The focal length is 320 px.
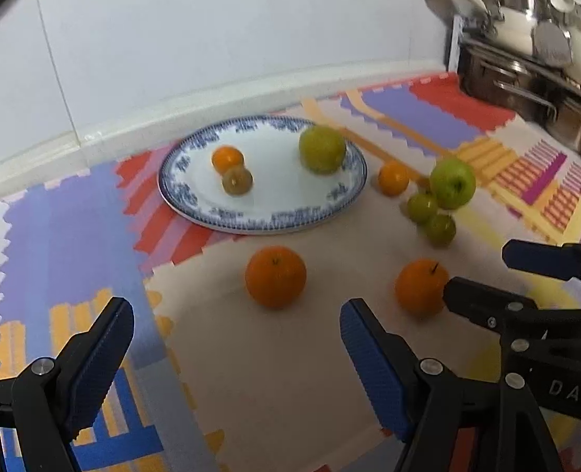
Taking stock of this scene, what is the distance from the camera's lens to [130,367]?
179 millimetres

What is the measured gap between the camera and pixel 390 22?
0.457m

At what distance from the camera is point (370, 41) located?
463 millimetres

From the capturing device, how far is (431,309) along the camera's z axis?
0.197 m

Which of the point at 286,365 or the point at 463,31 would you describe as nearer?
the point at 286,365

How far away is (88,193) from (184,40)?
8.49 inches

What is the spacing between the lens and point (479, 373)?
178mm

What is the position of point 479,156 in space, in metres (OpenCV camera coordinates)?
(0.269, -0.103, 0.383)

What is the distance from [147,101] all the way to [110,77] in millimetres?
58

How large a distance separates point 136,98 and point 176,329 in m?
0.286

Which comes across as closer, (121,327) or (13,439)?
(121,327)

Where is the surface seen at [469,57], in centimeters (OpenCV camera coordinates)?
(38.9, -35.1, 51.5)

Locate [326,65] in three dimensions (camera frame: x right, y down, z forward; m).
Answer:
(0.065, -0.264, 0.451)

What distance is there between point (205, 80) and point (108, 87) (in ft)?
0.408

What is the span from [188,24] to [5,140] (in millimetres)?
267

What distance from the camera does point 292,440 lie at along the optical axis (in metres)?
0.154

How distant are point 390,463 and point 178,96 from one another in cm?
42.4

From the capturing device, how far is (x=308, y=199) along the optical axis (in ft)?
0.978

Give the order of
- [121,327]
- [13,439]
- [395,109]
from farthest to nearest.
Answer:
[395,109] → [13,439] → [121,327]

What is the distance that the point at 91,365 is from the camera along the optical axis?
2.71 inches

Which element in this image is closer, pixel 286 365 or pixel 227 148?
pixel 286 365

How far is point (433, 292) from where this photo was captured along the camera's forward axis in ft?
0.638

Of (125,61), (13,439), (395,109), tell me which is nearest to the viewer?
(13,439)
